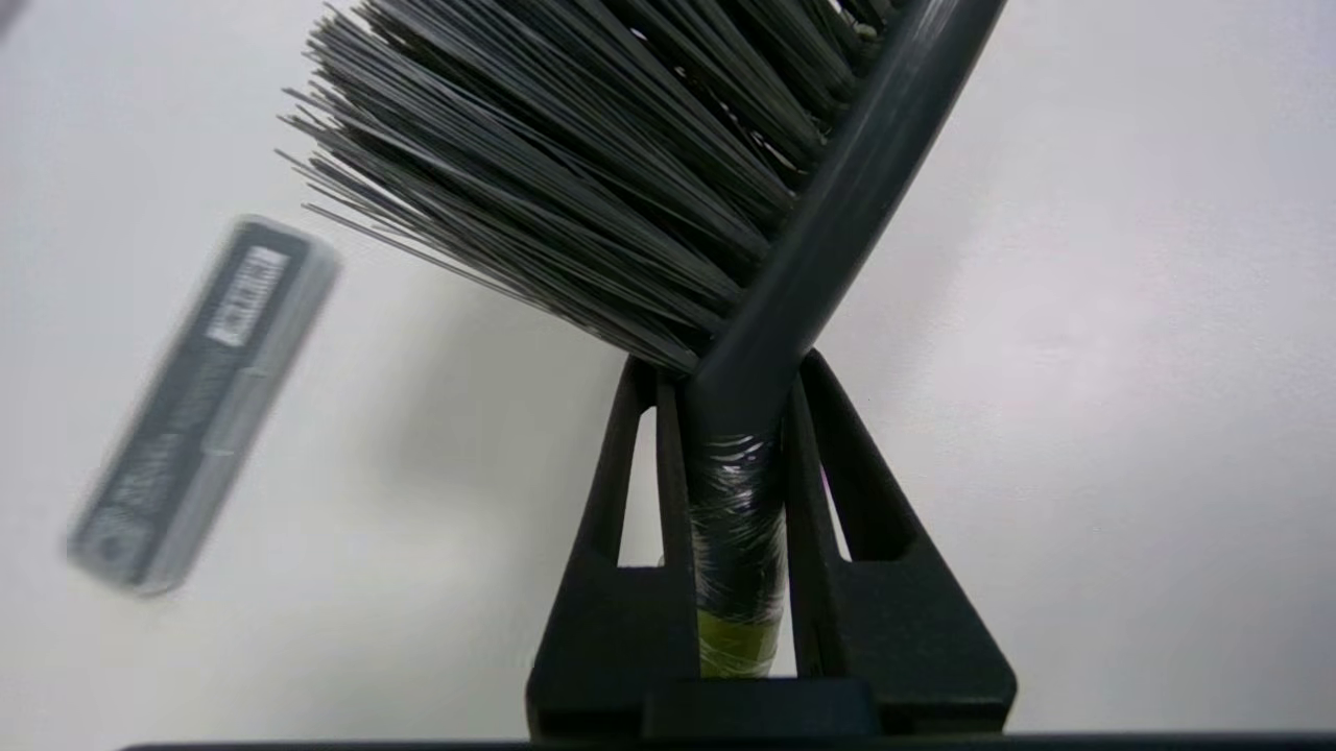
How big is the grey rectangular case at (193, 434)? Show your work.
Actual span ≈ 12.9 cm
Edges: (112, 584), (302, 234)
Span in the image = sqrt((302 - 112)^2 + (584 - 234)^2) = 398 px
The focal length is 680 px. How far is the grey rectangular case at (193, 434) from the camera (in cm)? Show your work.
Distance = focal length * actual span / span in the image = 680 * 12.9 / 398 = 22.0 cm
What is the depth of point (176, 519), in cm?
21.8
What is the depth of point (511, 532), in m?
0.217
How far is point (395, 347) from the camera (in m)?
0.237
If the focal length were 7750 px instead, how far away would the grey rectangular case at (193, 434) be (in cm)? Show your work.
Distance = focal length * actual span / span in the image = 7750 * 12.9 / 398 = 251.2 cm
